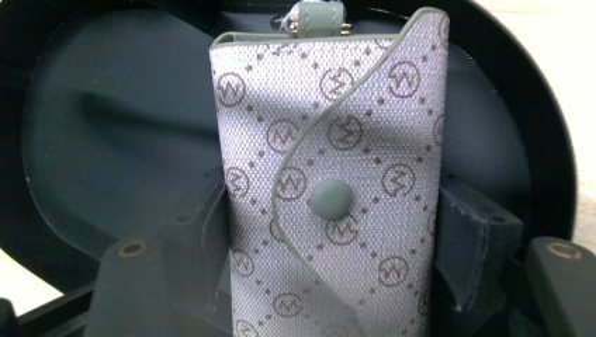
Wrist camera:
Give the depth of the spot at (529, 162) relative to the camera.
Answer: 0.095 meters
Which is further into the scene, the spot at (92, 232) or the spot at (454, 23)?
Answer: the spot at (92, 232)
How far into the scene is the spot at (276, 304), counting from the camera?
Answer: 0.084 meters
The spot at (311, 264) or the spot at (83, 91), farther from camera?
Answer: the spot at (83, 91)
